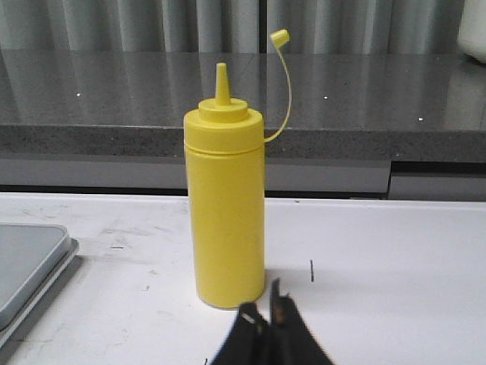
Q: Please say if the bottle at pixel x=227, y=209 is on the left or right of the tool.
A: Left.
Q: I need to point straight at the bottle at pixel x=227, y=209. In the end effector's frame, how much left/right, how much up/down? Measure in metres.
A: 0.030 metres to the left; 0.053 metres down.
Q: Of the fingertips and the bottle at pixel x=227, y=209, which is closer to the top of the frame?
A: The bottle at pixel x=227, y=209.
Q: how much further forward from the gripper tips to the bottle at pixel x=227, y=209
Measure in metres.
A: 0.234 metres.
